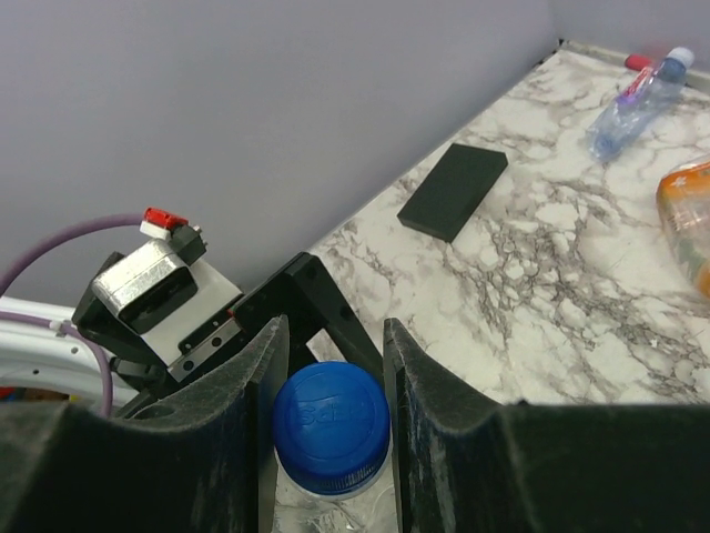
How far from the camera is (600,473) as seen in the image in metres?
0.03

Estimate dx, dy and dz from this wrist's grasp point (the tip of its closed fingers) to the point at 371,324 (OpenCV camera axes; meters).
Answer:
(0.024, 0.060, 0.477)

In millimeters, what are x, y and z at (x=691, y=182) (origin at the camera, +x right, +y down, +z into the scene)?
(339, -89, 437)

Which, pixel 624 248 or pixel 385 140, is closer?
pixel 624 248

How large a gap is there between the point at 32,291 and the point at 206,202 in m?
0.30

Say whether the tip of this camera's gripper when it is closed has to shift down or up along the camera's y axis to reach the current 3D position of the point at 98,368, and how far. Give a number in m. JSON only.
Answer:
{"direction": "down", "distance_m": 0.065}

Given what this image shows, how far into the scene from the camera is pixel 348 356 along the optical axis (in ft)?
0.88

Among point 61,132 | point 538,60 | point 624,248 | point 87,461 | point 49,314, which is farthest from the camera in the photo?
point 538,60

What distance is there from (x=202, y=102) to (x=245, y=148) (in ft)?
0.30

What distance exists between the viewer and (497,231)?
1.988 feet

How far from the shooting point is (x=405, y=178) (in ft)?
2.50

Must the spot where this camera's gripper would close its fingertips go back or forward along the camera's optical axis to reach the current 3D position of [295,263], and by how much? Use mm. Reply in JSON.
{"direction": "forward", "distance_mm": 115}

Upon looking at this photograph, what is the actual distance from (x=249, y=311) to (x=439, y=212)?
0.44 m

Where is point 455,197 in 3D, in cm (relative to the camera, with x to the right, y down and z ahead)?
(14.4, -10.8, 64.5)

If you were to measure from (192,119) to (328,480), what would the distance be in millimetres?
630

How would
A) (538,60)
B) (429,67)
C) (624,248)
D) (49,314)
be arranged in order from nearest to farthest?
(49,314)
(624,248)
(429,67)
(538,60)

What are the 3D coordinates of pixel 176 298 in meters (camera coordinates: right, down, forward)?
(-0.101, 0.016, 0.241)

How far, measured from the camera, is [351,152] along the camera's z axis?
0.76 m

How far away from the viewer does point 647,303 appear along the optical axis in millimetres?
461

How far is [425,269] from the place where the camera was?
63.3cm

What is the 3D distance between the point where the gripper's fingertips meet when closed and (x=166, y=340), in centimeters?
14.3

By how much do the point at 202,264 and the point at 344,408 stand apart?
0.17 metres

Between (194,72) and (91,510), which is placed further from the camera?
(194,72)

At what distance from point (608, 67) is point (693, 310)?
0.43m

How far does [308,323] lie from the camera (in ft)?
0.91

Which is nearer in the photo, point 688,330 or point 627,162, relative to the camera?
point 688,330

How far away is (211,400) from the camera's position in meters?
0.08
